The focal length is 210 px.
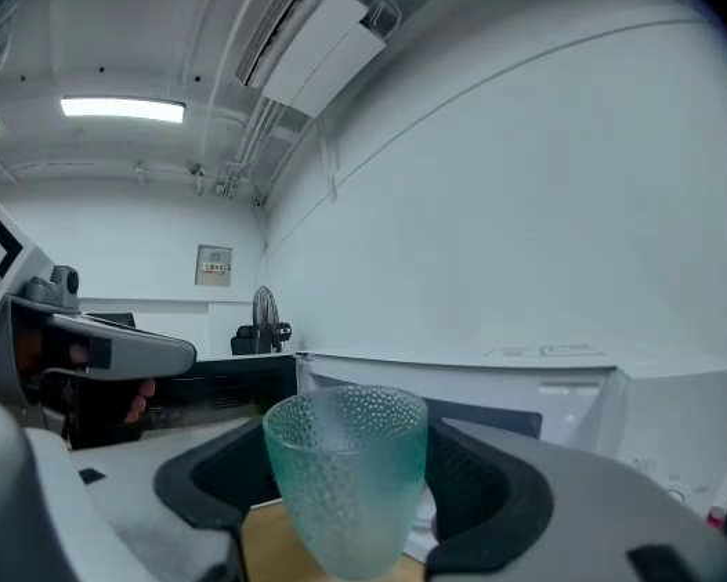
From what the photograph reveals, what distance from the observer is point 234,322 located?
235.8 cm

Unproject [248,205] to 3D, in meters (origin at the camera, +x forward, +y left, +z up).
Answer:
(2.670, 1.632, 1.266)

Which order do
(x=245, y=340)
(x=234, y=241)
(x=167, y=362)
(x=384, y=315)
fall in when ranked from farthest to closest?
(x=234, y=241) > (x=245, y=340) > (x=384, y=315) > (x=167, y=362)

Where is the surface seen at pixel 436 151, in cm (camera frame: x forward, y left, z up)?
(90.8, -35.5, 68.0)

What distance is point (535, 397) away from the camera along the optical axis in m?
0.102

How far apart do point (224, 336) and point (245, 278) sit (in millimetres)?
803

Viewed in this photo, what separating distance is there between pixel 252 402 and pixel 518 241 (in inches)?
34.22

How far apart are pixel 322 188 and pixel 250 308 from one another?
5.905 ft

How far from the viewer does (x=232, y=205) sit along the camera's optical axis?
8.299ft

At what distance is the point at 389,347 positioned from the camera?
1.027 m

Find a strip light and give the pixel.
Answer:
[122,109]

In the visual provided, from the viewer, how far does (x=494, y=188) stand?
71.0 centimetres

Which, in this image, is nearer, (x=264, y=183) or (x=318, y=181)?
(x=318, y=181)

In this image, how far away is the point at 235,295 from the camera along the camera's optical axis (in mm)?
2407

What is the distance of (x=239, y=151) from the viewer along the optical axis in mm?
1904

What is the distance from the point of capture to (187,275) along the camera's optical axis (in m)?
2.056

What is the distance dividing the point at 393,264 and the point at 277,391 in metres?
0.890

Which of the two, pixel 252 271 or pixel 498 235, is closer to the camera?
pixel 498 235
